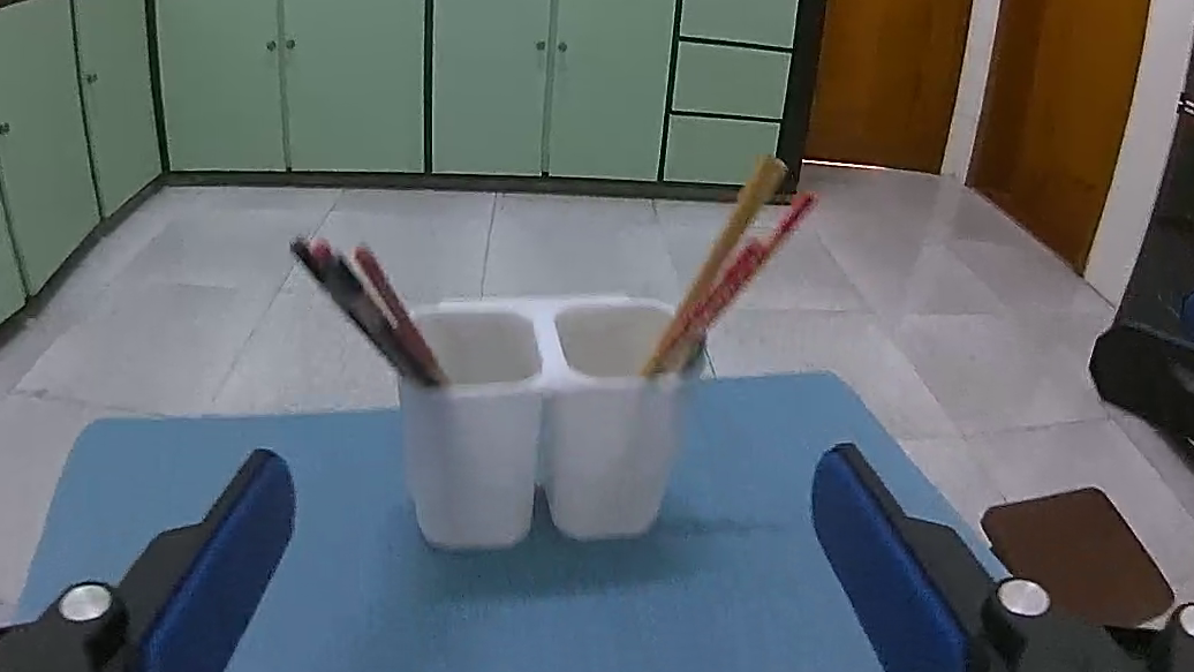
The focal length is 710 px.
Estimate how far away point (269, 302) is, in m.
1.548
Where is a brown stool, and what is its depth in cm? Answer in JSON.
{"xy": [1067, 541], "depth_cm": 66.6}
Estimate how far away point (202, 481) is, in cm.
39.5
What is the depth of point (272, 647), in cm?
29.7
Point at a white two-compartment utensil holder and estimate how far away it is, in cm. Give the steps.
Location: (549, 400)
Edge pixels: (404, 427), (680, 415)
Size in the image = sqrt((680 - 404)**2 + (427 - 415)**2) = 276 px
Real size ~ 13.6 cm
Depth = focal length * real size / size in the image = 710 * 13.6 / 276 = 35.0 cm
